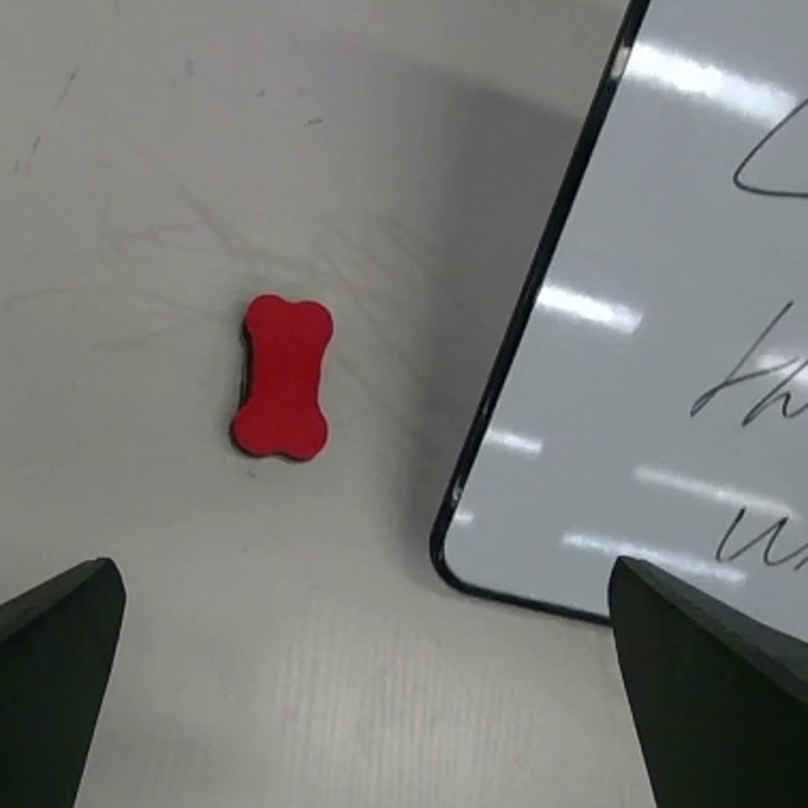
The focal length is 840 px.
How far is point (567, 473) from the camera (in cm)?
33.1
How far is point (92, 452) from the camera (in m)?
0.353
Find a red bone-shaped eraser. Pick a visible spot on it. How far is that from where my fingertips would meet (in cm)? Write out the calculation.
Where the fingertips would meet: at (363, 576), depth ≈ 14.9 cm
Red bone-shaped eraser: at (283, 377), depth ≈ 36.6 cm
Ahead = object depth − fingertip depth = 36.6 − 14.9 = 21.7 cm
Right of the fingertips ≈ -3.7 cm
Down from the fingertips ≈ -6.2 cm
Straight-line distance = √(ahead² + right² + down²) = √(21.7² + (-3.7)² + (-6.2)²) = 22.9 cm
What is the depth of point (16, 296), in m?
0.358
